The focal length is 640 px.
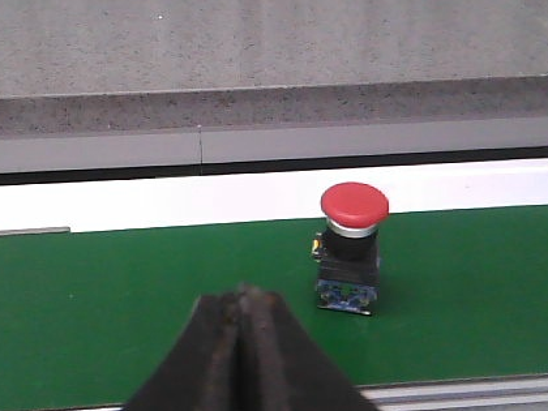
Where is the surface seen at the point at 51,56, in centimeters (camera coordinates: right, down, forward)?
(-22.1, -14.8, 62.4)

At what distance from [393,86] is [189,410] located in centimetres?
54.2

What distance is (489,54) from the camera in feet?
2.09

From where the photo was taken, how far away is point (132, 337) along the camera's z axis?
371mm

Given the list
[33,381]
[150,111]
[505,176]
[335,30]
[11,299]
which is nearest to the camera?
[33,381]

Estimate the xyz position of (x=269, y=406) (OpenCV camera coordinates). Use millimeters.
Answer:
(-1, 25, 81)

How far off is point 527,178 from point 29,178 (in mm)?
483

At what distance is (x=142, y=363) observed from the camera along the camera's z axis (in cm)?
35.5

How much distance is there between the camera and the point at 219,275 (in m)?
0.41

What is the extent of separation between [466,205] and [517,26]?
0.752ft

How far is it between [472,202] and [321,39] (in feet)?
0.73

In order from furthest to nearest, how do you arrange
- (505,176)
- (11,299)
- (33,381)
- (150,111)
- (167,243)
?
(505,176) > (150,111) > (167,243) > (11,299) > (33,381)

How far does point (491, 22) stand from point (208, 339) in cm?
69.0

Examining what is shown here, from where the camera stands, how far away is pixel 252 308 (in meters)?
0.11

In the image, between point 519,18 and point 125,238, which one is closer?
point 125,238

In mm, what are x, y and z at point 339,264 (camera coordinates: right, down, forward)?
(38, 34, 374)

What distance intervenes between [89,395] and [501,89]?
1.494 feet

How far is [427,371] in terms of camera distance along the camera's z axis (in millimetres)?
355

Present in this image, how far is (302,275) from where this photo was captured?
0.41 metres

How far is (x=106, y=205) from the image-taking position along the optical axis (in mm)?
585

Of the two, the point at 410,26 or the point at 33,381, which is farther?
the point at 410,26

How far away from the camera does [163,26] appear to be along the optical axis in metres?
0.69
